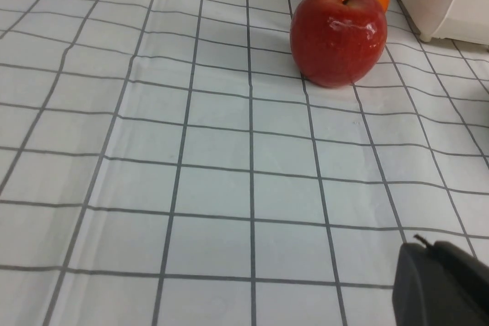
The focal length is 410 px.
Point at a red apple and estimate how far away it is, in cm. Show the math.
Position in the image: (338, 39)
Endpoints: (290, 43), (385, 43)
Size in pixels = 385 - 290 = 95 px
Actual size ~ 7.6 cm
Depth = focal length * actual size / size in pixels = 410 * 7.6 / 95 = 32.8 cm
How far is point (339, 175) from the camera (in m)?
0.286
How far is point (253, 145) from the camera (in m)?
0.289
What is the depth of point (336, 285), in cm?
22.4
